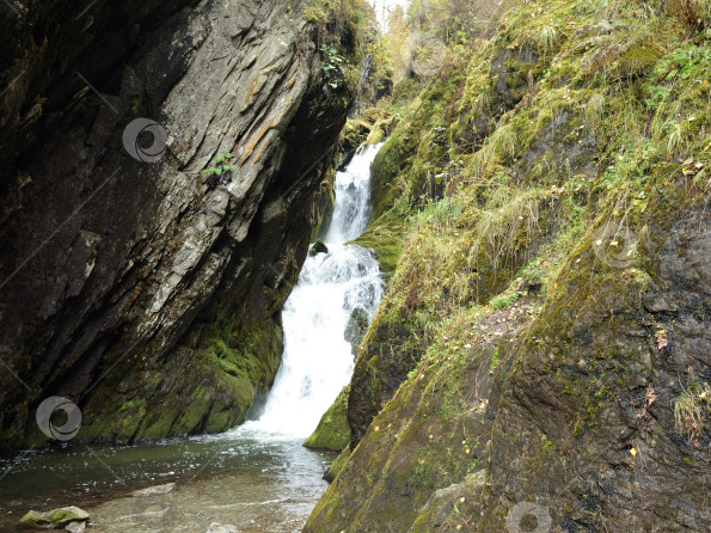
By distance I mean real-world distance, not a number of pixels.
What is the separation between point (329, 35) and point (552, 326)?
34.7ft

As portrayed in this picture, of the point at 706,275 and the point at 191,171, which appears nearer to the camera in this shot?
the point at 706,275

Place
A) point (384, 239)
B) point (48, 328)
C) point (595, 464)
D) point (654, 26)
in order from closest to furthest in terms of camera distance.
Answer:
point (595, 464) → point (654, 26) → point (48, 328) → point (384, 239)

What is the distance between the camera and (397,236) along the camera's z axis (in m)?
16.6

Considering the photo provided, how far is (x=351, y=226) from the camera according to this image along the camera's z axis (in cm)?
2163

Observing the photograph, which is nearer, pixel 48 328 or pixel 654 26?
pixel 654 26

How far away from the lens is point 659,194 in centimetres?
321

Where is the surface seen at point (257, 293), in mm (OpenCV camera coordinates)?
(-2605, 718, 14663)

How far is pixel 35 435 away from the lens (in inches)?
416

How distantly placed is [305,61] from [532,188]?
22.7 feet

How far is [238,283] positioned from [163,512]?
23.7ft

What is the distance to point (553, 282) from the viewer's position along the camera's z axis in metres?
3.73

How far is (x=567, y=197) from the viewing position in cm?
570

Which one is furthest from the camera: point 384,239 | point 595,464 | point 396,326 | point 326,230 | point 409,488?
point 326,230

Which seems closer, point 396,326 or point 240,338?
point 396,326

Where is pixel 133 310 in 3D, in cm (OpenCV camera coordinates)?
(-442, 87, 1114)

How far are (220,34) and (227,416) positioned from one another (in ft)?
27.9

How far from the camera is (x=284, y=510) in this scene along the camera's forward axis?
6679 mm

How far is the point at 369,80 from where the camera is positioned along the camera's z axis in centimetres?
3241

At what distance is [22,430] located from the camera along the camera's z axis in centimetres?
1023

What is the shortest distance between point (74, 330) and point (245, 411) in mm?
4784

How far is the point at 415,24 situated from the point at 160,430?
21.7 metres

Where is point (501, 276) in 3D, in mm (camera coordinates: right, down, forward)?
(1653, 114, 5880)
